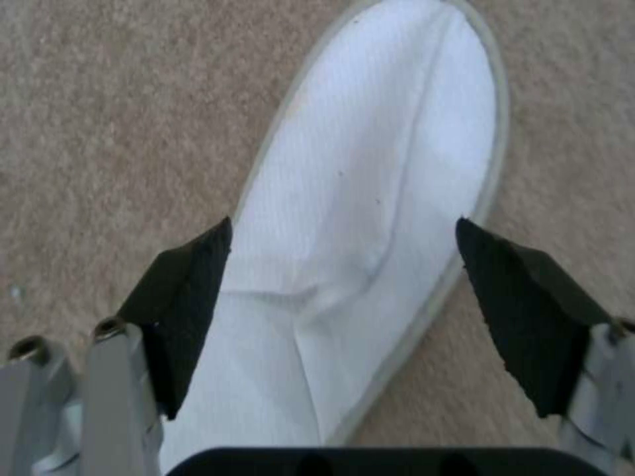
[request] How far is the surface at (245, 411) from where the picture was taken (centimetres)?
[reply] That's 14.9 cm.
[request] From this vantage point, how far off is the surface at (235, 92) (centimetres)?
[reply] The surface at (235, 92) sits about 19.3 cm away.
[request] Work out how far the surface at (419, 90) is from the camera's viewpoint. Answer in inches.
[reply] Somewhere near 6.5 in.
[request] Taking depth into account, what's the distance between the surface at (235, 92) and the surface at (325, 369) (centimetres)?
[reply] 13.3 cm or so.
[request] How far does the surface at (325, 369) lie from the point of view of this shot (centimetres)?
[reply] About 14.9 cm.
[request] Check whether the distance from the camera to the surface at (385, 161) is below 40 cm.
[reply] yes
